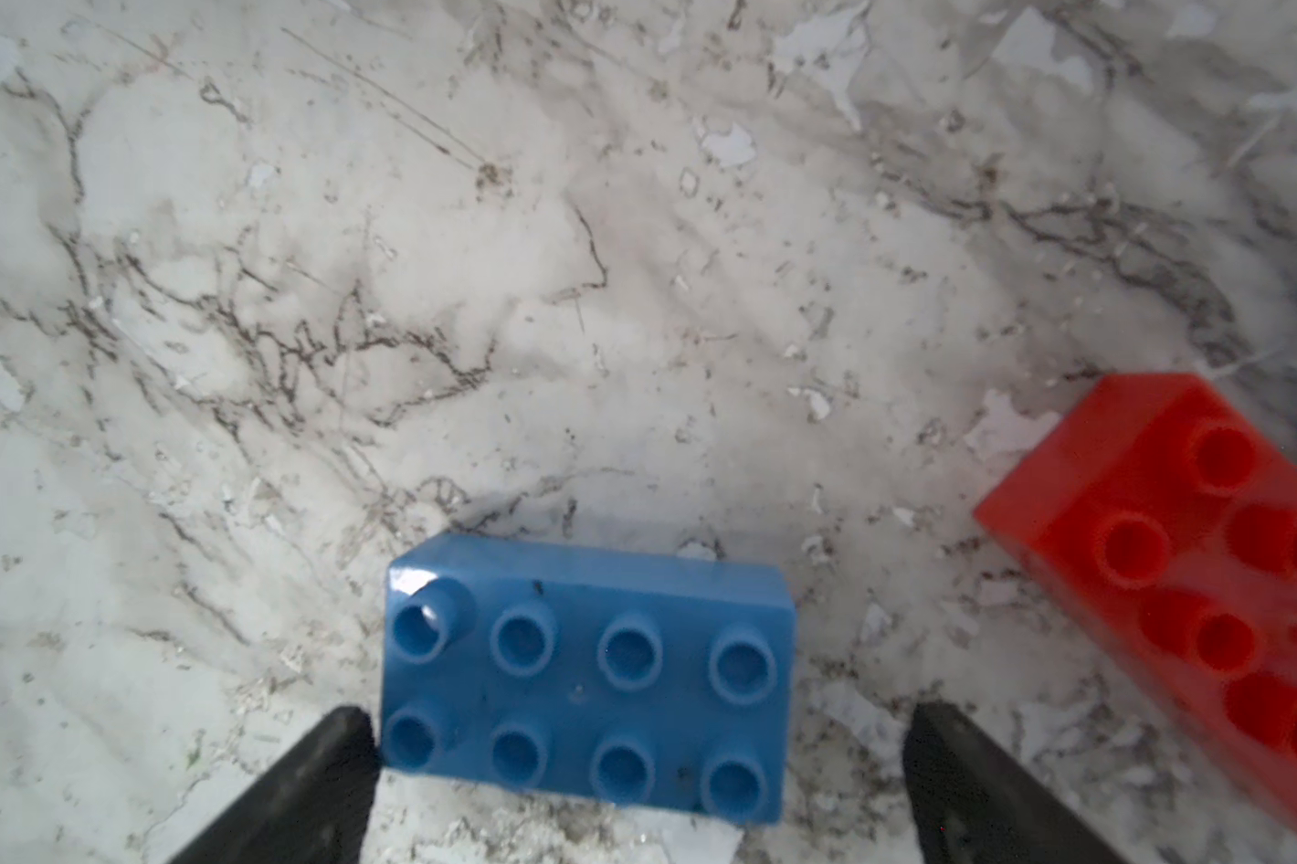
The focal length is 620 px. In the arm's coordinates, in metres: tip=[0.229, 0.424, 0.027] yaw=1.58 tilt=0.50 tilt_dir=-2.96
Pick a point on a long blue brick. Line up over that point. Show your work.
Long blue brick: pixel (588, 678)
Where the gripper would land: (630, 748)
Gap right in the image ≈ -0.006 m
Gap up in the image ≈ 0.012 m
Image right, in the arm's axes = (cos(yaw), sin(yaw)) = (cos(1.58), sin(1.58)) = (-0.009, 1.000)
Image up, in the arm's axes = (-sin(yaw), cos(yaw)) = (-1.000, -0.009)
Move = gap right × image right + gap up × image up = -0.006 × (-0.009, 1.000) + 0.012 × (-1.000, -0.009) = (-0.012, -0.006) m
New position = tip + move = (0.229, 0.424) + (-0.012, -0.006) = (0.217, 0.418) m
Length of the move = √((-0.012)² + (-0.006)²) = 0.013 m
Already lined up (within 0.02 m)? 0.013 < 0.02, so yes
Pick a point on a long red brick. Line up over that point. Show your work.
Long red brick: pixel (1262, 623)
Where the gripper would land: (630, 748)
Gap right in the image ≈ 0.089 m
Gap up in the image ≈ 0.021 m
Image right, in the arm's axes = (cos(yaw), sin(yaw)) = (cos(1.58), sin(1.58)) = (-0.009, 1.000)
Image up, in the arm's axes = (-sin(yaw), cos(yaw)) = (-1.000, -0.009)
Move = gap right × image right + gap up × image up = 0.089 × (-0.009, 1.000) + 0.021 × (-1.000, -0.009) = (-0.022, 0.089) m
New position = tip + move = (0.229, 0.424) + (-0.022, 0.089) = (0.207, 0.513) m
Length of the move = √((-0.022)² + 0.089²) = 0.092 m
Already lined up (within 0.02 m)? 0.092 ≥ 0.02, so no
